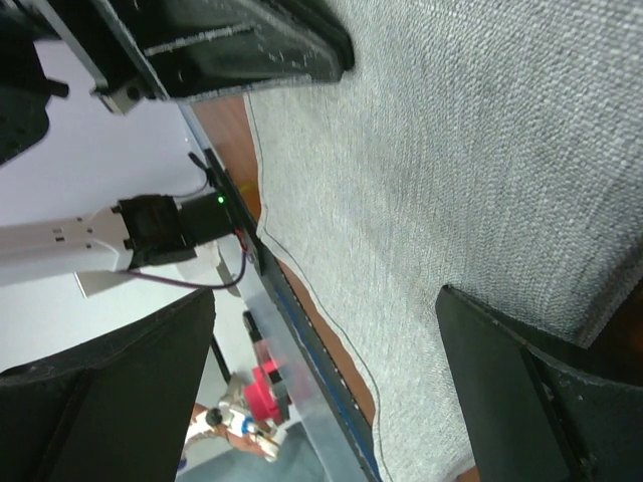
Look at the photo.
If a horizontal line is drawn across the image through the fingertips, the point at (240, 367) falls below it.
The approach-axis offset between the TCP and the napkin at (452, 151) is 0.016 metres.
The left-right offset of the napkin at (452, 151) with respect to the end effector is 0.038 metres to the right.
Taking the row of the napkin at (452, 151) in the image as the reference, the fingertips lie below it.
